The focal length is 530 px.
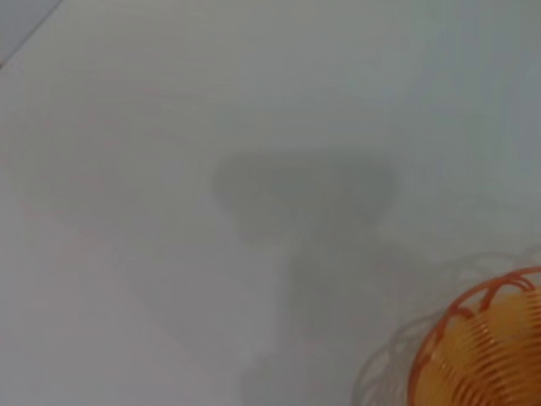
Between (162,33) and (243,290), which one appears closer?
(243,290)

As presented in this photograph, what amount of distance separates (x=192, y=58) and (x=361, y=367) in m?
0.23

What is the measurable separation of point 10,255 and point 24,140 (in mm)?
82

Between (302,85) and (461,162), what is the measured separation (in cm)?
11.3

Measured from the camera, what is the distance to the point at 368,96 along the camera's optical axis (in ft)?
1.13

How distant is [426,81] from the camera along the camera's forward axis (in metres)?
0.34

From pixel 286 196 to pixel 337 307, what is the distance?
7.4 centimetres

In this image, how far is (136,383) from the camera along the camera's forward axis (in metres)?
0.28

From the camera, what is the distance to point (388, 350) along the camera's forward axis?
275 millimetres

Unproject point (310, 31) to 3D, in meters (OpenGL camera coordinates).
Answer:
(0.028, 0.120, -0.371)

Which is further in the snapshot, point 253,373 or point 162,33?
point 162,33

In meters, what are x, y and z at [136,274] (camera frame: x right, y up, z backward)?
(-0.078, -0.042, -0.306)

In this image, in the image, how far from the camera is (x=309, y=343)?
0.28 m

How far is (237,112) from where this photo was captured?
34.7 cm

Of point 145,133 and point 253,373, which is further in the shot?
point 145,133

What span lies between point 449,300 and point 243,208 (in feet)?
0.41

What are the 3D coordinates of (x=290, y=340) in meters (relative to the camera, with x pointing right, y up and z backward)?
(0.011, -0.074, -0.282)

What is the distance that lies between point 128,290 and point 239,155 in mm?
106

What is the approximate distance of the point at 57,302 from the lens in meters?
0.30

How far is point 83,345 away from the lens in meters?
0.29

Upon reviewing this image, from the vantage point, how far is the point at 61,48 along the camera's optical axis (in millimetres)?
385
